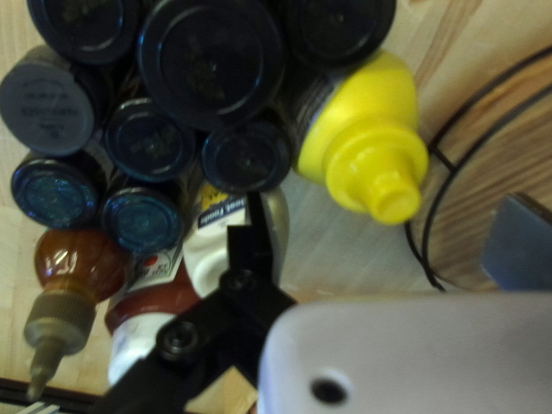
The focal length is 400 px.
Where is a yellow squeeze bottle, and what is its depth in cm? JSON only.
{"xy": [353, 112], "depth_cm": 16.2}
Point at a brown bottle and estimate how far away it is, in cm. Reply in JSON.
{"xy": [82, 262], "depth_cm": 21.7}
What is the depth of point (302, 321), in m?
0.09
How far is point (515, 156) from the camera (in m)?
0.28
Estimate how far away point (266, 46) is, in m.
0.14
